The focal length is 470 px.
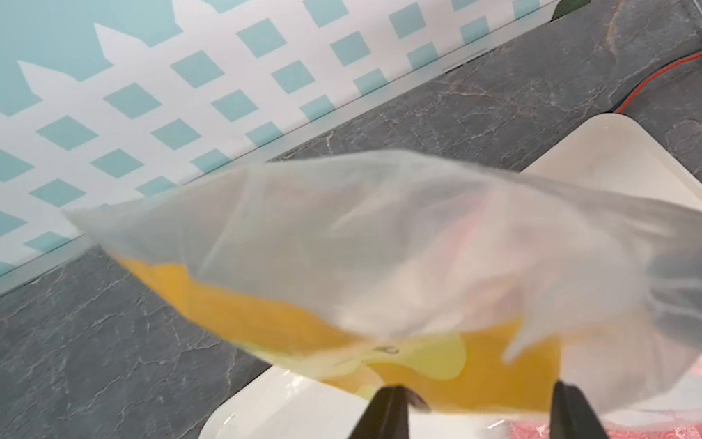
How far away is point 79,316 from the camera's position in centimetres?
50.5

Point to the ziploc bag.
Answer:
(413, 265)

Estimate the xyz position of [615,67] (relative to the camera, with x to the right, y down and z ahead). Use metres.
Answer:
(0.235, -0.126, 0.364)

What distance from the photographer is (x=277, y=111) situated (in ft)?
1.608

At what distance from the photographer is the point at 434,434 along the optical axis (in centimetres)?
33.1

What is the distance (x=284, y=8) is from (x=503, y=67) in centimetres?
19.9

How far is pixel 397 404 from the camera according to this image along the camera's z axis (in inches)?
3.75

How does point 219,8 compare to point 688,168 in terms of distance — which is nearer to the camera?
point 688,168

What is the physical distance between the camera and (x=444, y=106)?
1.387 feet

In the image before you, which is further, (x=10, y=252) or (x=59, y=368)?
(x=10, y=252)

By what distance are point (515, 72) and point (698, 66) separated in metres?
0.160

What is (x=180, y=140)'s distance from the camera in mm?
495

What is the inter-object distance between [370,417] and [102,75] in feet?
1.345

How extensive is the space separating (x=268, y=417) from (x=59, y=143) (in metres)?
0.280

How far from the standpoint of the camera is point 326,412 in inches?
14.56

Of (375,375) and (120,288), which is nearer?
(375,375)

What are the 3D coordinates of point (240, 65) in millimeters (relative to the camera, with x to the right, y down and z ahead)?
(-92, -129, 438)

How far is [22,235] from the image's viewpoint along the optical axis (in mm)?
550
